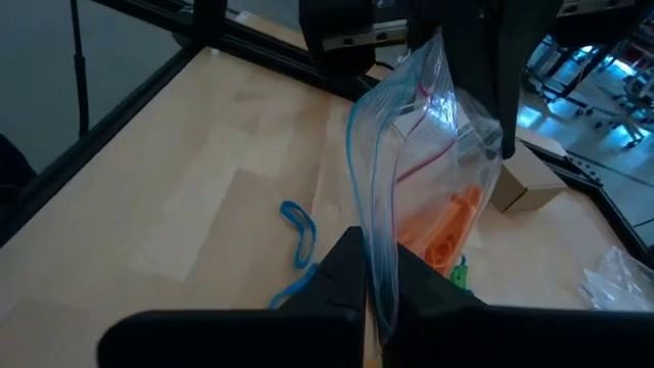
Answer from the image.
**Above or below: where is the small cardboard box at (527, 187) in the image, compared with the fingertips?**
Above.

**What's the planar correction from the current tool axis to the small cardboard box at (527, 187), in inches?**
9.9 inches to the right and 4.0 inches down.

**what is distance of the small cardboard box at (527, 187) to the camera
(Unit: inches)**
~17.3 inches.

